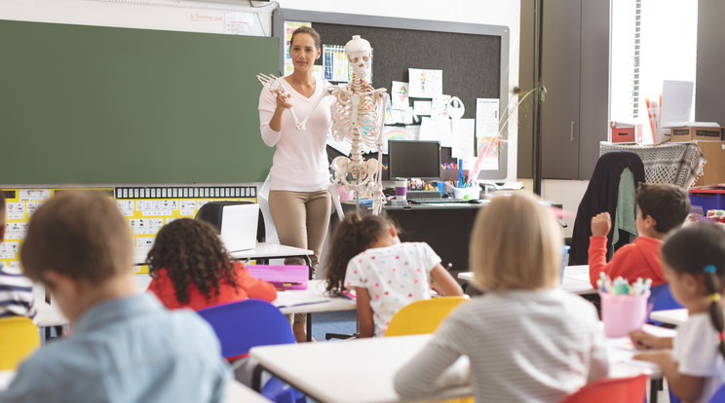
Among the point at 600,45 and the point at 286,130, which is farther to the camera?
the point at 600,45

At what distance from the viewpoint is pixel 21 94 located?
4703mm

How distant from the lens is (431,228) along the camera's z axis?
5.73 meters

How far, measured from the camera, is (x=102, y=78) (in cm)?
485

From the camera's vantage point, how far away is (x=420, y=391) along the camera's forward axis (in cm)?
134

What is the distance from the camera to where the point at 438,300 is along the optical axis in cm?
200

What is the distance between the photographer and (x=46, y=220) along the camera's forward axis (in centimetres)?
100

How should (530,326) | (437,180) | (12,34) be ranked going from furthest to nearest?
(437,180), (12,34), (530,326)

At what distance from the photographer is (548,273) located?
1.38 meters

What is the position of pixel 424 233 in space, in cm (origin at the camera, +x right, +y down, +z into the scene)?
(48, 25, 571)

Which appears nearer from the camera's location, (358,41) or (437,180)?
(358,41)

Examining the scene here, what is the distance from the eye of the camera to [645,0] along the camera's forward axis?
602cm

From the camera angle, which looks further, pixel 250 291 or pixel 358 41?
pixel 358 41

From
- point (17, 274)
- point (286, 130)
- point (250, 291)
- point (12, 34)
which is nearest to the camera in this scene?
point (17, 274)

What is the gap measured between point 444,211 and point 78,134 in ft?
9.04

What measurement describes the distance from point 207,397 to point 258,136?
427 centimetres

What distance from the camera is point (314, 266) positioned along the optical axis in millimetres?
3770

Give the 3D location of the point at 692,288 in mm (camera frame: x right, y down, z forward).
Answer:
(745, 197, 1647)

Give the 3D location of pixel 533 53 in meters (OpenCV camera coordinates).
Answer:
(1.52, -1.32, 6.46)

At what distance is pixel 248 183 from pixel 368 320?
303 cm

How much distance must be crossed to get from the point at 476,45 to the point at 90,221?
5.36 meters

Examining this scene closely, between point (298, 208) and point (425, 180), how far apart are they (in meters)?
2.17

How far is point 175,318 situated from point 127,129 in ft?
13.8
